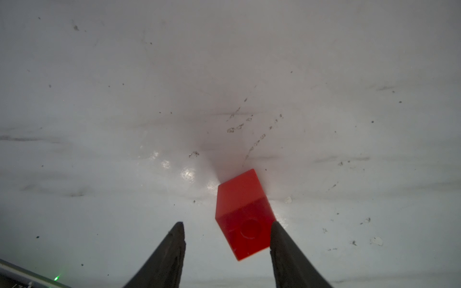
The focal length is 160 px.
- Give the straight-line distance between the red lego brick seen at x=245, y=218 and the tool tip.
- Approximately 1.3 centimeters.
